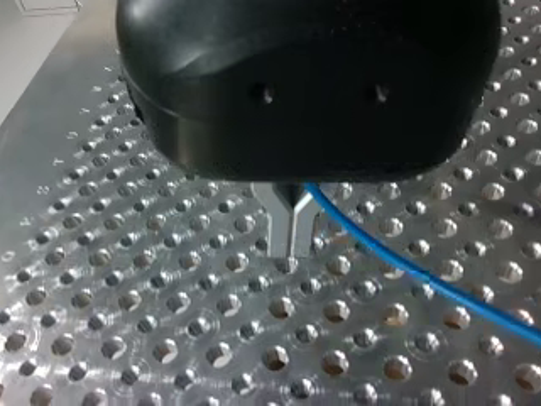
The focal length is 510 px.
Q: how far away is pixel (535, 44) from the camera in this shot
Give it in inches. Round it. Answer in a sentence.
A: The distance from the camera to pixel (535, 44) comes out to 11 inches.
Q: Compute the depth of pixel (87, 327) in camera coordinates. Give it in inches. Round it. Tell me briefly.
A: Along the camera's viewing axis, pixel (87, 327) is 8 inches out.
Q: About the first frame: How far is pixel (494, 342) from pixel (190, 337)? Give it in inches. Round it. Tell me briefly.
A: The Euclidean distance from pixel (494, 342) to pixel (190, 337) measures 4 inches.
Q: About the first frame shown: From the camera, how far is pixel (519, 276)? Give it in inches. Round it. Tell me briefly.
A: From the lens, pixel (519, 276) is about 7 inches away.
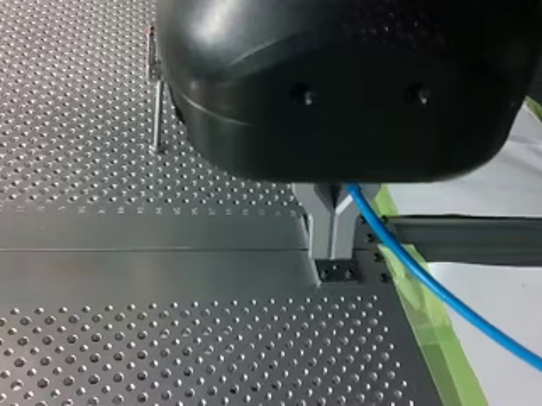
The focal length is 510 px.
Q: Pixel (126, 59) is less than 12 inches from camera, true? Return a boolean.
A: false
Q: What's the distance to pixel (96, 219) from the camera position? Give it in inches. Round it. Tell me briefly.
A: The camera sees pixel (96, 219) at a depth of 22 inches.
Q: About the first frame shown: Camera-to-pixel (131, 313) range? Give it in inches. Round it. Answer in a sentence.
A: From where the picture was taken, pixel (131, 313) is about 8 inches away.
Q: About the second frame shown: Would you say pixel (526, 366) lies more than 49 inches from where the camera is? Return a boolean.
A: false
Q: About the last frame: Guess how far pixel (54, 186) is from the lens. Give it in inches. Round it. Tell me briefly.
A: Along the camera's viewing axis, pixel (54, 186) is 23 inches out.
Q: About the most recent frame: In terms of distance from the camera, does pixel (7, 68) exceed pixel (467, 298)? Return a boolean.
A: true
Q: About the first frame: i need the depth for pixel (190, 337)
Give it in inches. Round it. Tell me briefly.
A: The distance from the camera to pixel (190, 337) is 7 inches.
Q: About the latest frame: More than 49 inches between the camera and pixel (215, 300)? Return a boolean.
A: false
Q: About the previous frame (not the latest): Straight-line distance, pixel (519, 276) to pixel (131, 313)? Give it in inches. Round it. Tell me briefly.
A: The estimated distance from pixel (131, 313) to pixel (519, 276) is 6 inches.
